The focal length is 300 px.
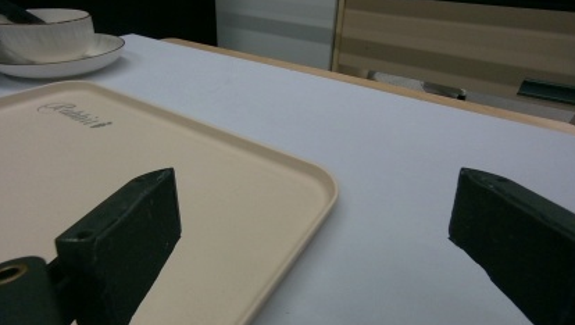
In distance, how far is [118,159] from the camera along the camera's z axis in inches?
10.10

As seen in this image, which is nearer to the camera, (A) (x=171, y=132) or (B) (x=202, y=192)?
(B) (x=202, y=192)

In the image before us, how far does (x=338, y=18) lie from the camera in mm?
1353

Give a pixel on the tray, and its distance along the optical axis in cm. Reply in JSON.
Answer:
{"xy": [99, 167], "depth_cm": 24.6}

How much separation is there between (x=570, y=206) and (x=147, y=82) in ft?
1.54

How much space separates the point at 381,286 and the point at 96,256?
14.9 cm

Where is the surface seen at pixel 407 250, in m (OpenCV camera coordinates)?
(0.075, 0.055, 0.187)

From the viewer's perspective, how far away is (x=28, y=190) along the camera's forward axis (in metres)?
0.22

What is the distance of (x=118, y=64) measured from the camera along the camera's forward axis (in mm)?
473

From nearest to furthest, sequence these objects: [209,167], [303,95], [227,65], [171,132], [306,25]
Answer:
[209,167] < [171,132] < [303,95] < [227,65] < [306,25]

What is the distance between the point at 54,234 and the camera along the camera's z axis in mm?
188

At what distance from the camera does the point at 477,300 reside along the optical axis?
0.16 m

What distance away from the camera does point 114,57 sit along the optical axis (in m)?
0.44

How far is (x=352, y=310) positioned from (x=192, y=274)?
88mm

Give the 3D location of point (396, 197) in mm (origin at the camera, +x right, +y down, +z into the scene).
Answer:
(82, 27, 228)

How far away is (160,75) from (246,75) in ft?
0.41

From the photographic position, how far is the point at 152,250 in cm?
7.6

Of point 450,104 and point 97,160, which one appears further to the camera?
point 450,104
